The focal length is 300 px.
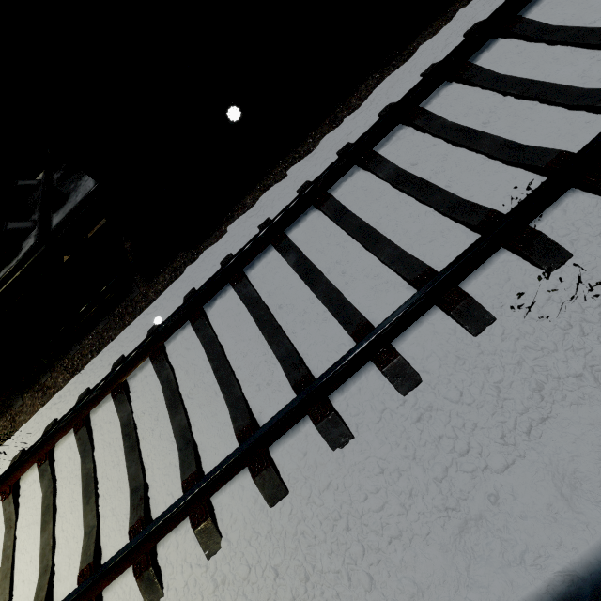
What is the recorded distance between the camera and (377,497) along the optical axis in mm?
2363

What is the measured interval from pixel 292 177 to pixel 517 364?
3.82 metres

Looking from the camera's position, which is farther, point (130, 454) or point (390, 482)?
point (130, 454)

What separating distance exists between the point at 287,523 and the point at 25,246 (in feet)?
16.5

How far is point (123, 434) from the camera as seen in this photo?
384 cm

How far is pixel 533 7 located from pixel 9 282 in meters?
7.86

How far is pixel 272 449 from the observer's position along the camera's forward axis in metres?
2.85

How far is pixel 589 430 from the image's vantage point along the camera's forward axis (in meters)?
2.02

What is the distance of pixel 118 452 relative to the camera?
3.81 m

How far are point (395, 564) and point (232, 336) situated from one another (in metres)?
2.64

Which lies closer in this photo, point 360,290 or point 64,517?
point 360,290

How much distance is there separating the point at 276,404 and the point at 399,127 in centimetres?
374

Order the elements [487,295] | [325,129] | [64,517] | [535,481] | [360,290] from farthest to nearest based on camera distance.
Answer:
[325,129] > [64,517] > [360,290] > [487,295] > [535,481]

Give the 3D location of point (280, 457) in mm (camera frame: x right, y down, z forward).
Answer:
(-186, 1450, 2770)

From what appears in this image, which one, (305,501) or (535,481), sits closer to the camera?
(535,481)

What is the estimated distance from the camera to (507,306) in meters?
2.45

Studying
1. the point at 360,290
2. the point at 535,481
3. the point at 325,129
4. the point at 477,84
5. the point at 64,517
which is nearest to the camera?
the point at 535,481

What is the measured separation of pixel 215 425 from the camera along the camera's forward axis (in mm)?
3285

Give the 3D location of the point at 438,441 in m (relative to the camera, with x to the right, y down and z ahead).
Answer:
(1.06, 1.09, 2.32)

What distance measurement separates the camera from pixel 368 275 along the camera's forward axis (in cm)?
319

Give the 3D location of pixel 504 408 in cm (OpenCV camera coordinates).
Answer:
(153, 80, 225)

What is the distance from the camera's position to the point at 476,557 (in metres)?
2.03

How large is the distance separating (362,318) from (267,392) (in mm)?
1269
